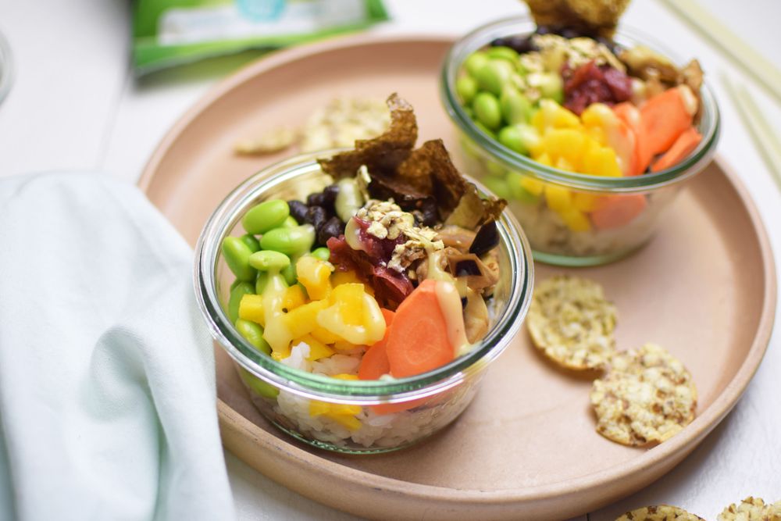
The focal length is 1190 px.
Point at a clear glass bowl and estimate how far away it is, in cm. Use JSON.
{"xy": [370, 398], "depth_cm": 35.8}
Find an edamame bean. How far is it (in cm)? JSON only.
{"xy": [289, 240], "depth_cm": 38.9}
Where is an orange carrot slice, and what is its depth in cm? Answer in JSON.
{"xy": [419, 333], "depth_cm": 36.7}
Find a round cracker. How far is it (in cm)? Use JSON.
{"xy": [643, 397], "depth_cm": 40.9}
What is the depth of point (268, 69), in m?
0.52
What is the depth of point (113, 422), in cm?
37.5
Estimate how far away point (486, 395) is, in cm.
42.0
